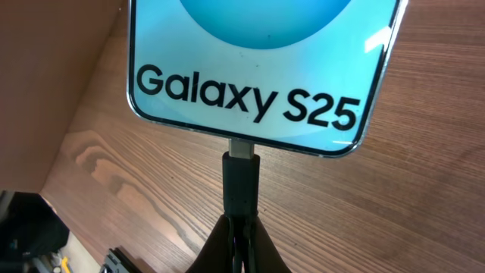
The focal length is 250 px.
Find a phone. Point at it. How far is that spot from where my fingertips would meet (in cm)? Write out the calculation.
Where the fingertips would meet: pixel (239, 226), depth ≈ 9.5 cm
Phone: pixel (256, 71), depth ≈ 6.4 cm
Forward = object depth − fingertip depth = 6.4 − 9.5 = -3.1 cm
Right of the fingertips ≈ 0.4 cm
Down from the fingertips ≈ -5.2 cm
Total distance = √(forward² + right² + down²) = √((-3.1)² + 0.4² + (-5.2)²) = 6.1 cm
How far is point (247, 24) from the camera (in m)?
0.062
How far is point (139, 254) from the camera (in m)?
0.470
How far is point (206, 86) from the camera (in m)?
0.067
